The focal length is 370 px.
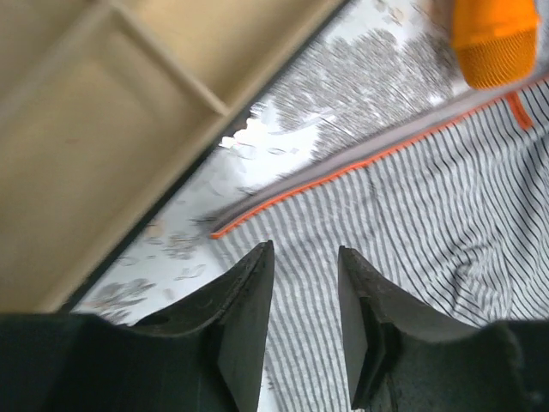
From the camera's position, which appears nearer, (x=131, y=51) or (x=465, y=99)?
(x=131, y=51)

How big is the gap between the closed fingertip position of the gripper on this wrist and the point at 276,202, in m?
0.086

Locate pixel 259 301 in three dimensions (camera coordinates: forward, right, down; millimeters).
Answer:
(108, -4, 28)

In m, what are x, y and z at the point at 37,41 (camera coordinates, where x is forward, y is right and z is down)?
(0.174, -0.105, -0.073)

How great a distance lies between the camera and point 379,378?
0.059 m

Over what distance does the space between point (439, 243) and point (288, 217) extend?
13.0cm

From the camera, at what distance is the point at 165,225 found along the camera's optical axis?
0.217 meters

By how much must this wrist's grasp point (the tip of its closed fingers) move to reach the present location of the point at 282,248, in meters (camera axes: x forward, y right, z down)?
(0.093, -0.007, 0.007)

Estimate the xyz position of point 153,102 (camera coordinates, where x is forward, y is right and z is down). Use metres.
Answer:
(0.194, -0.061, -0.052)

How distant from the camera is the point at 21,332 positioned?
0.116 feet

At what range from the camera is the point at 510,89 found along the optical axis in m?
0.260

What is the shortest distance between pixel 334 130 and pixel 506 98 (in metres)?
0.143

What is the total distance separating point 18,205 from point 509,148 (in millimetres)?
324

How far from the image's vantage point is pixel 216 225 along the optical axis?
0.225m

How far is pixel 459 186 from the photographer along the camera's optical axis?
0.882 ft

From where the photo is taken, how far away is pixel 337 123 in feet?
0.753

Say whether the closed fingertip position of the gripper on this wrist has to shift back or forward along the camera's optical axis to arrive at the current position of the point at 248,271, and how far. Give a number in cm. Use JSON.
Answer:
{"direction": "back", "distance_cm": 3.9}

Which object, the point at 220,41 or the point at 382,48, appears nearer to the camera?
the point at 220,41

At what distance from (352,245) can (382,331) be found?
0.196 meters

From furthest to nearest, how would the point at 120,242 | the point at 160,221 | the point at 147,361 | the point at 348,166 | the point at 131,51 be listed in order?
the point at 348,166 > the point at 160,221 > the point at 131,51 > the point at 120,242 > the point at 147,361

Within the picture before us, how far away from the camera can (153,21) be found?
18.5cm

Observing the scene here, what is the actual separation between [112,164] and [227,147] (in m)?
0.060

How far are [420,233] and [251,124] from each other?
151mm

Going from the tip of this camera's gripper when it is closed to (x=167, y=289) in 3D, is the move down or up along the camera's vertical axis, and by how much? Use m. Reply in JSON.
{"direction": "down", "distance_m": 0.030}

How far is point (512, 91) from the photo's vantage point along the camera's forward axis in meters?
0.261

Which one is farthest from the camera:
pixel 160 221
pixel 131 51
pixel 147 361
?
pixel 160 221

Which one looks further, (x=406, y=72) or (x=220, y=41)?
(x=406, y=72)
